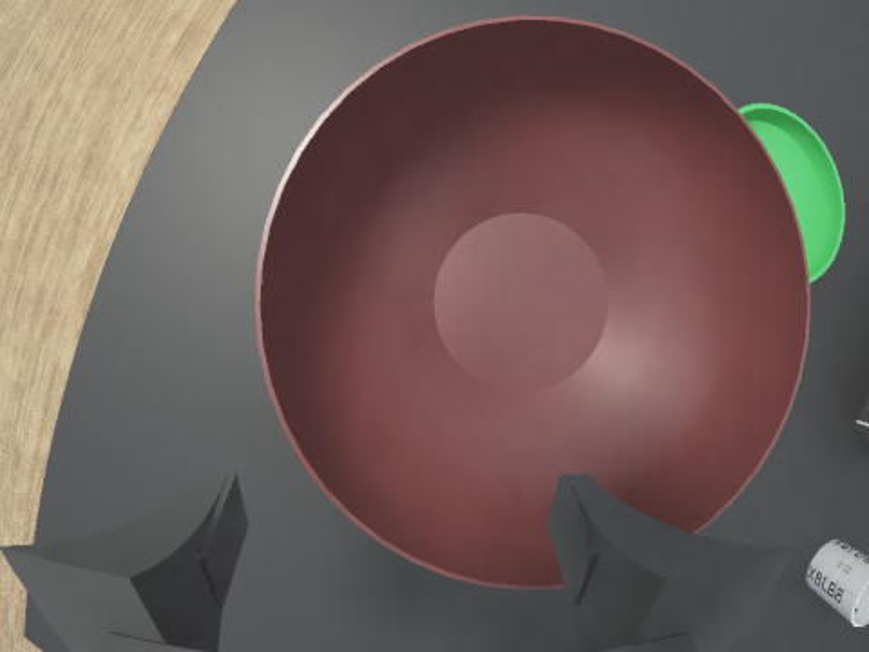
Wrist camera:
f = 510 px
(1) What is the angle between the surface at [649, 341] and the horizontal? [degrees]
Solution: Roughly 37 degrees
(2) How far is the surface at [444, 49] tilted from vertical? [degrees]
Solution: Roughly 4 degrees
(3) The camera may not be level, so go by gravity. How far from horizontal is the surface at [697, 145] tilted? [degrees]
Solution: Roughly 71 degrees
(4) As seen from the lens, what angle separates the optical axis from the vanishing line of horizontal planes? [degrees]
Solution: Roughly 87 degrees
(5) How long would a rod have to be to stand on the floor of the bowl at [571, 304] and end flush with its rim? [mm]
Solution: Roughly 65 millimeters
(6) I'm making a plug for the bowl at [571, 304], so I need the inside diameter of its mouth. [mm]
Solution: Roughly 157 millimeters
